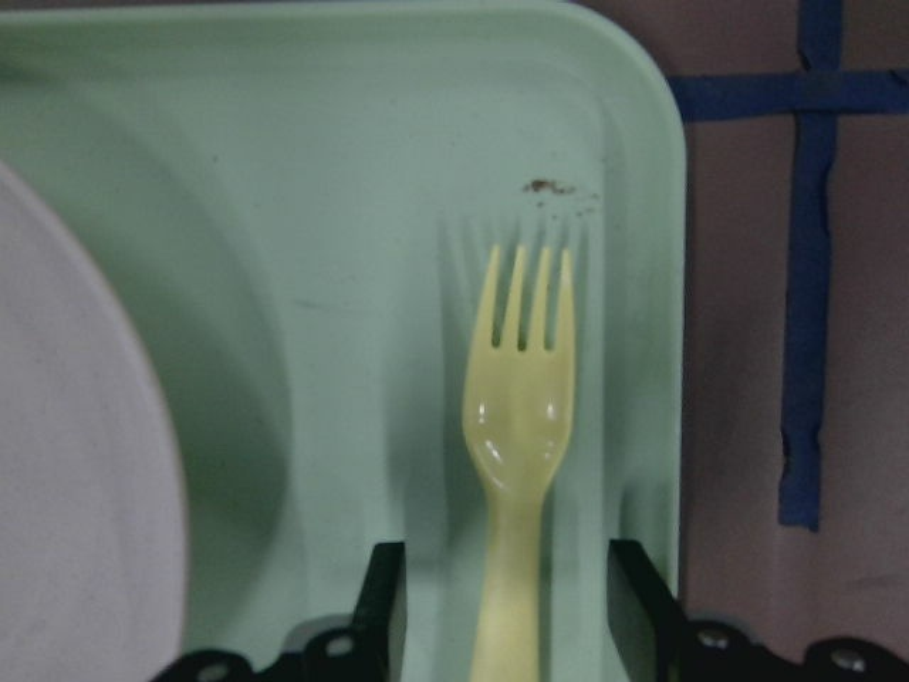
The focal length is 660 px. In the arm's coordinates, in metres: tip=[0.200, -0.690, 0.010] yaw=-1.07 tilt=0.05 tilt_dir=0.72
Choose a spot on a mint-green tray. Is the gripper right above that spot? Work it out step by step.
Mint-green tray: pixel (289, 181)
Spot straight below the gripper: (507, 583)
Error right in the image ≈ -0.050 m
Error up in the image ≈ 0.097 m
Image right, in the arm's axes = (cos(yaw), sin(yaw)) = (cos(-1.07), sin(-1.07)) = (0.480, -0.877)
Image up, in the arm's axes = (-sin(yaw), cos(yaw)) = (0.877, 0.480)
Move = error right × image right + error up × image up = -0.050 × (0.480, -0.877) + 0.097 × (0.877, 0.480) = (0.061, 0.090) m
New position = tip + move = (0.200, -0.690) + (0.061, 0.090) = (0.261, -0.600) m
Distance to move = √(0.061² + 0.090²) = 0.109 m
Lined up (within 0.02 m)? 0.109 ≥ 0.02, so no
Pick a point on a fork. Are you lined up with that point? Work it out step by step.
Fork: pixel (519, 384)
Spot straight below the gripper: (507, 583)
Error right in the image ≈ 0.003 m
Error up in the image ≈ 0.049 m
Image right, in the arm's axes = (cos(yaw), sin(yaw)) = (cos(-1.07), sin(-1.07)) = (0.480, -0.877)
Image up, in the arm's axes = (-sin(yaw), cos(yaw)) = (0.877, 0.480)
Move = error right × image right + error up × image up = 0.003 × (0.480, -0.877) + 0.049 × (0.877, 0.480) = (0.044, 0.021) m
New position = tip + move = (0.200, -0.690) + (0.044, 0.021) = (0.244, -0.669) m
Distance to move = √(0.044² + 0.021²) = 0.049 m
Lined up (within 0.02 m)? 0.049 ≥ 0.02, so no
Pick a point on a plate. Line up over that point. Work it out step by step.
Plate: pixel (93, 576)
Spot straight below the gripper: (507, 583)
Error right in the image ≈ -0.101 m
Error up in the image ≈ 0.003 m
Image right, in the arm's axes = (cos(yaw), sin(yaw)) = (cos(-1.07), sin(-1.07)) = (0.480, -0.877)
Image up, in the arm's axes = (-sin(yaw), cos(yaw)) = (0.877, 0.480)
Move = error right × image right + error up × image up = -0.101 × (0.480, -0.877) + 0.003 × (0.877, 0.480) = (-0.046, 0.090) m
New position = tip + move = (0.200, -0.690) + (-0.046, 0.090) = (0.154, -0.600) m
Distance to move = √((-0.046)² + 0.090²) = 0.101 m
Lined up already (within 0.02 m)? 0.101 ≥ 0.02, so no
